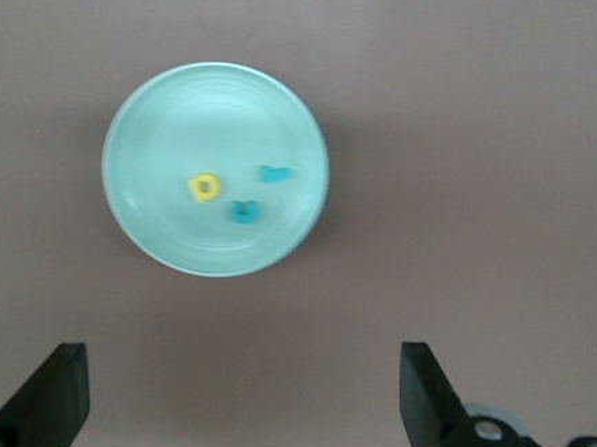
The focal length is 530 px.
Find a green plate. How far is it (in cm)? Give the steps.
Position in the image: (225, 120)
Edges: (103, 169), (327, 169)
Size in the image = 327 − 103 = 224 px
Real size ≈ 19.9 cm
Distance from the camera = focal length × real size ÷ size in the image = 530 × 19.9 ÷ 224 = 47.1 cm
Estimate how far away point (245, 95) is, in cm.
47.9
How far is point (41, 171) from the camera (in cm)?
49.4
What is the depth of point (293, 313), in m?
0.535
